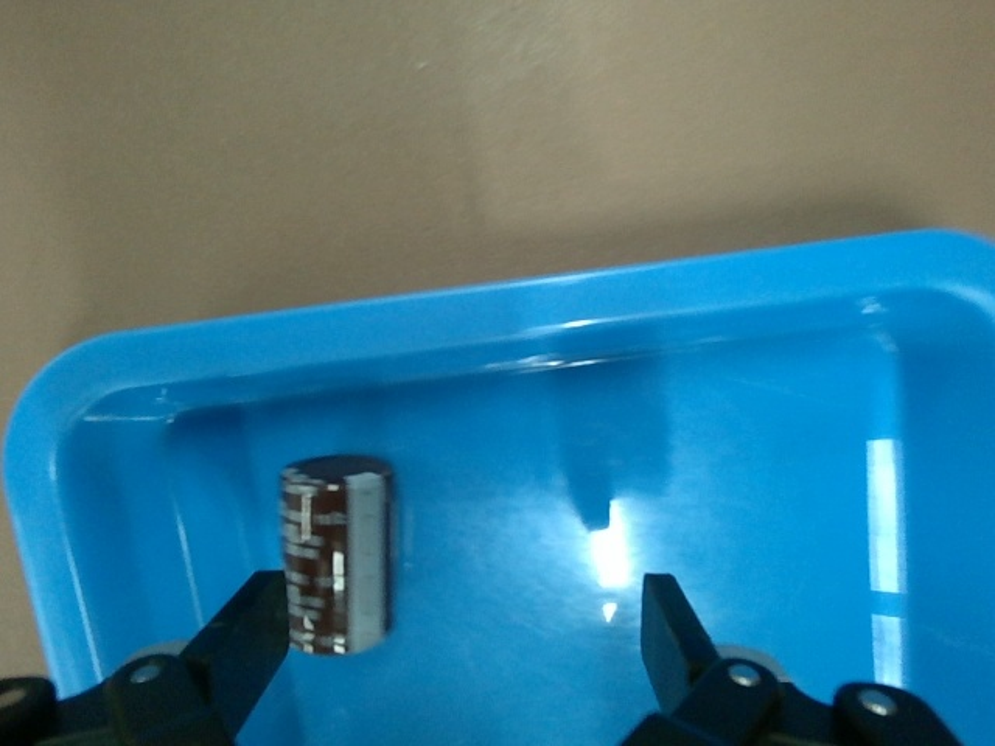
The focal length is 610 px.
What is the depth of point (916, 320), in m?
0.159
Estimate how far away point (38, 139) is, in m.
0.165
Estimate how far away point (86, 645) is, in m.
0.152
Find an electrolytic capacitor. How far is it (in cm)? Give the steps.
Pixel: (336, 512)
Edge pixels: (283, 554), (391, 554)
Size in pixels = 391 - 283 = 108 px
Physical size: about 2.8 cm
Distance = focal length * physical size / size in pixels = 610 * 2.8 / 108 = 15.8 cm
